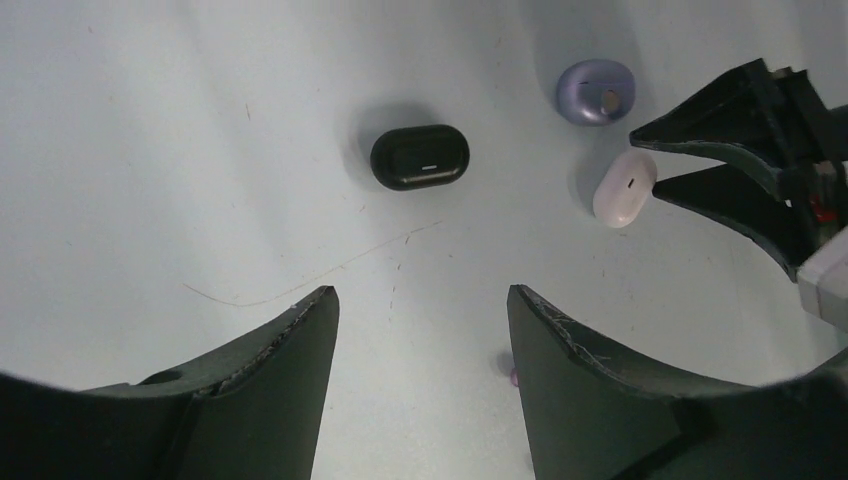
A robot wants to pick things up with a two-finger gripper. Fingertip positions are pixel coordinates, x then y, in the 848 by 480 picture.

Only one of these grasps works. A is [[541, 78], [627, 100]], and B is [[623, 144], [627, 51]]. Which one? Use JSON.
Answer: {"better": "A", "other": "slips"}

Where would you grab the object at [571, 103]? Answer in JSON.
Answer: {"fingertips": [[575, 49], [596, 141]]}

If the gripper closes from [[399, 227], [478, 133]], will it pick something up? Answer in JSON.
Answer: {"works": false, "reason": "slips"}

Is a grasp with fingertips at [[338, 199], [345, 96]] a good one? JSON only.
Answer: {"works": false, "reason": "misses"}

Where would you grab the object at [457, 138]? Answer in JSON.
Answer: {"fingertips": [[411, 112], [421, 204]]}

